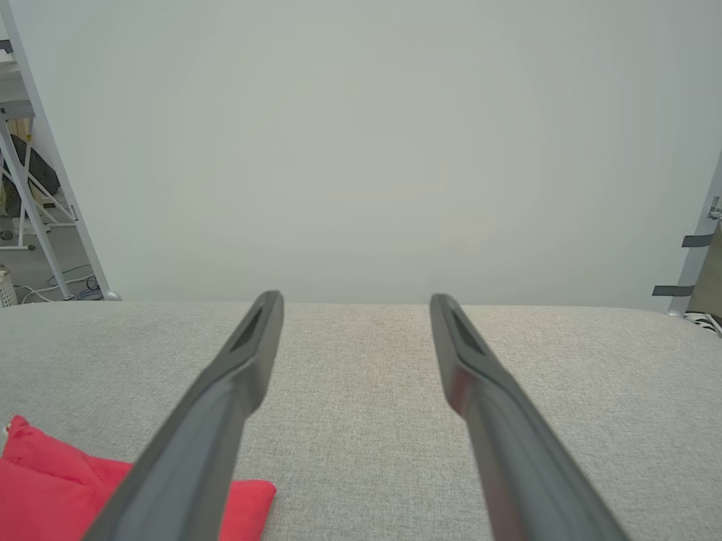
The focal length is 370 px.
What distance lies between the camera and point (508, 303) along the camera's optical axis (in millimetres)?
710

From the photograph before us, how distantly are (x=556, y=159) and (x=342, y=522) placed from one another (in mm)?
585

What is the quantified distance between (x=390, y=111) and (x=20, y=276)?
6.545ft

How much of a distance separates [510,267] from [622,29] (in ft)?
1.25

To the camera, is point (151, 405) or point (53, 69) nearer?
point (151, 405)

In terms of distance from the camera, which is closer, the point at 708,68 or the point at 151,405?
the point at 151,405

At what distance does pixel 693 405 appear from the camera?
0.32 metres

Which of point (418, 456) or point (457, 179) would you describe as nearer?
point (418, 456)

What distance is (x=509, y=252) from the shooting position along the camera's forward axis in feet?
2.19

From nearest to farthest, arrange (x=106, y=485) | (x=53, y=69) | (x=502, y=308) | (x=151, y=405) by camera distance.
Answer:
(x=106, y=485), (x=151, y=405), (x=502, y=308), (x=53, y=69)

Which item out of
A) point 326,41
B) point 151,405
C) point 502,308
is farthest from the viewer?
point 326,41

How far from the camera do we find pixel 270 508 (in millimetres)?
244

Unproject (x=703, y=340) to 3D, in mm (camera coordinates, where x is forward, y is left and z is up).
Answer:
(419, -386, -79)

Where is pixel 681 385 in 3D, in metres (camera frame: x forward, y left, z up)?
(0.340, -0.293, -0.105)

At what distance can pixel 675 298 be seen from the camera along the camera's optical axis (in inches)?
26.15

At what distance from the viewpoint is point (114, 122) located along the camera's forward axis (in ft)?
2.18

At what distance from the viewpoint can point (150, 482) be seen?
0.184 ft

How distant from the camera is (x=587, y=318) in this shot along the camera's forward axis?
45.8 centimetres

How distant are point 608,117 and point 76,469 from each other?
750 millimetres

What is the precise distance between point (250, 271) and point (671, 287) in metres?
0.79

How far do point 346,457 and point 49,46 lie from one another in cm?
85.3

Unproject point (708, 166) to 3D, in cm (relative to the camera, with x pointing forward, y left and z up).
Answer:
(56.4, -52.9, 15.9)

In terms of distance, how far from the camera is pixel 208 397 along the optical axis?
0.239 feet
